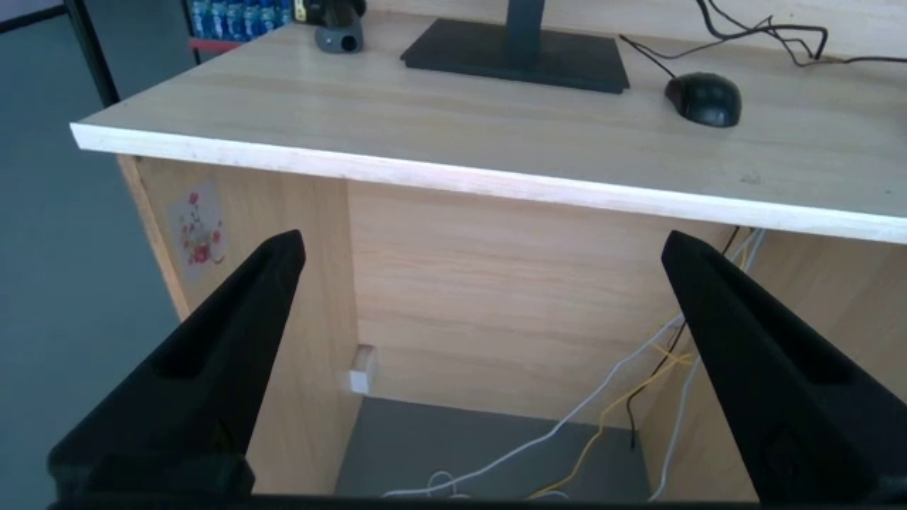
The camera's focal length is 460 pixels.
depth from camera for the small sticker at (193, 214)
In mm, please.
436
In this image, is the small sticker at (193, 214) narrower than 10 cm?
yes
